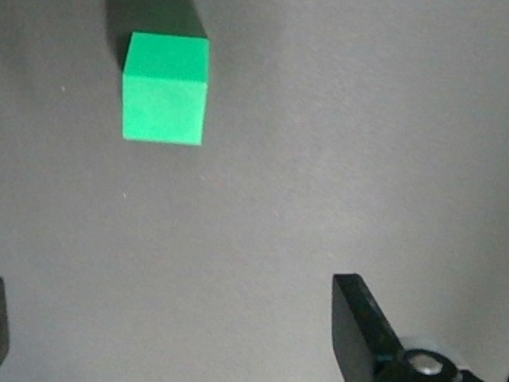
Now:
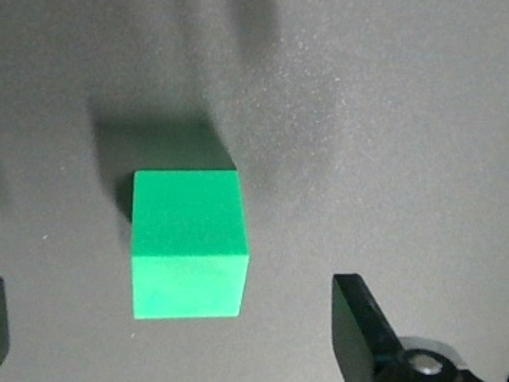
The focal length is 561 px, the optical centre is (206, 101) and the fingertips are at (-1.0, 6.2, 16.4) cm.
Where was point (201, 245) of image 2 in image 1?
[173, 72]
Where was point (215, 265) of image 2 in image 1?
[183, 91]
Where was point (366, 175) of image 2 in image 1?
[308, 53]
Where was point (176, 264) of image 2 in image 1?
[154, 86]
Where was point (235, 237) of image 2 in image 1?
[199, 71]
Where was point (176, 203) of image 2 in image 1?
[159, 50]
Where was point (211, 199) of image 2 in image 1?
[185, 51]
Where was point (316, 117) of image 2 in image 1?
out of view
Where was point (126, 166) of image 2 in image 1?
[125, 27]
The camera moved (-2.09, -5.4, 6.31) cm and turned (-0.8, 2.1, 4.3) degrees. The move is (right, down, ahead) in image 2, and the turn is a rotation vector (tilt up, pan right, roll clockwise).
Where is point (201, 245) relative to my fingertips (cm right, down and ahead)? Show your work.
In image 1: (173, 72)
Lens distortion: small
Without the rotation = (173, 72) rotated by (0.8, -2.1, -4.3) degrees = (150, 67)
Disparity in y = 67 - 245 = -178 px
Pixels from centre = 67 - 101 = -34 px
Depth = (focal length × move down - pixels from centre × move ahead) / disparity = (561 × (-5.4) - (-34) × 6.31) / (-178) = (-3029.4 - (-214.54)) / (-178) = -2814.86 / (-178) = 15.8 cm
Right of the camera = (x - centre x) × depth / focal length = (201 - 206) × 15.8 / 561 = -0.1 cm
Down from the camera = (y - centre y) × depth / focal length = (245 - 101) × 15.8 / 561 = 4.1 cm
From the fingertips = (right, down, depth) - fingertips = (-0.1, 4.1, 15.8) - (-1.0, 6.2, 16.4) = (0.9, -2.1, -0.6) cm
Would the fingertips close on that exact spot? no
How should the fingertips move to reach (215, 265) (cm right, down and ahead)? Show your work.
In image 1: (183, 91)
Lens distortion: small
Without the rotation = (183, 91) rotated by (0.8, -2.1, -4.3) degrees = (161, 86)
Disparity in y = 86 - 265 = -179 px
Pixels from centre = 86 - 101 = -15 px
Depth = (focal length × move down - pixels from centre × move ahead) / disparity = (561 × (-5.4) - (-15) × 6.31) / (-179) = (-3029.4 - (-94.65)) / (-179) = -2934.75 / (-179) = 16.4 cm
Right of the camera = (x - centre x) × depth / focal length = (215 - 206) × 16.4 / 561 = 0.3 cm
Down from the camera = (y - centre y) × depth / focal length = (265 - 101) × 16.4 / 561 = 4.8 cm
From the fingertips = (right, down, depth) - fingertips = (0.3, 4.8, 16.4) - (-1.0, 6.2, 16.4) = (1.3, -1.4, 0.0) cm
Would the fingertips close on that exact spot? maybe
